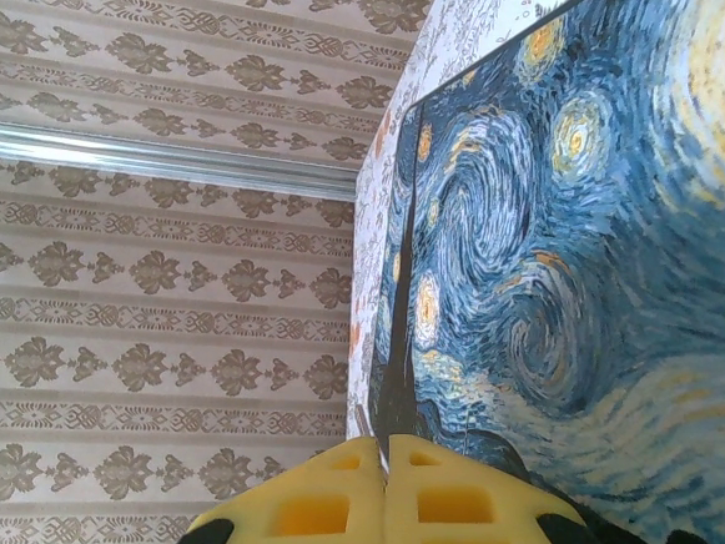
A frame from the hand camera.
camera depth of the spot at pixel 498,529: 6.0 cm.
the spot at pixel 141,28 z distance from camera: 54.3 cm.
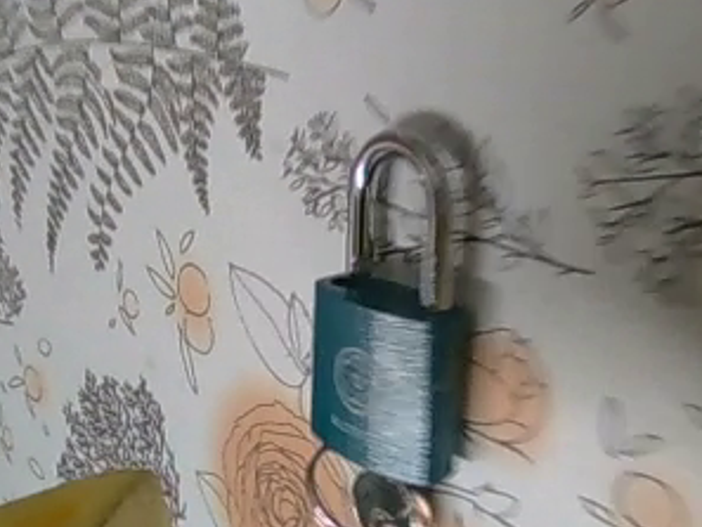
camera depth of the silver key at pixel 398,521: 14.6 cm.
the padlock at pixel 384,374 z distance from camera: 13.2 cm.
